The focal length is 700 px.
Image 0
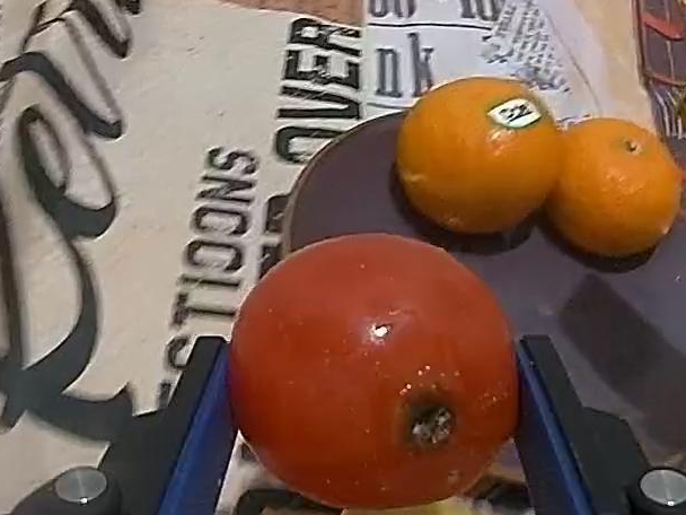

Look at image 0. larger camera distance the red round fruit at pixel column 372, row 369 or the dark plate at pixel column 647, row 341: The dark plate
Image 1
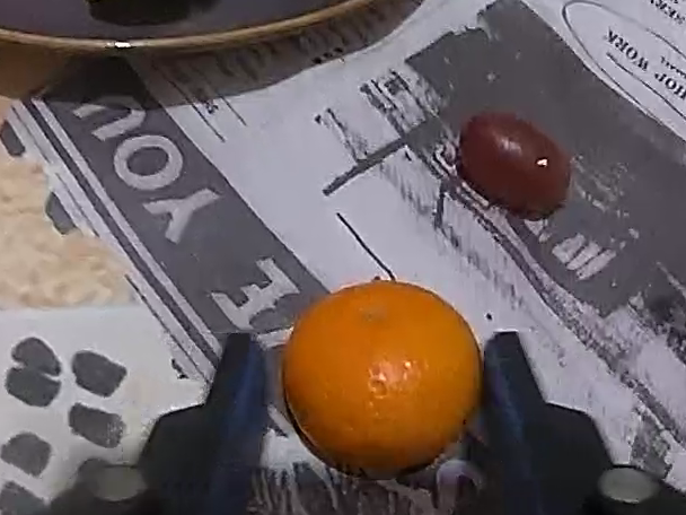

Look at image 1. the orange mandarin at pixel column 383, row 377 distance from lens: 105 mm
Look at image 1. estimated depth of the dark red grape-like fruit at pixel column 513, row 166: 159 mm
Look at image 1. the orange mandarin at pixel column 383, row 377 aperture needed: 34 mm
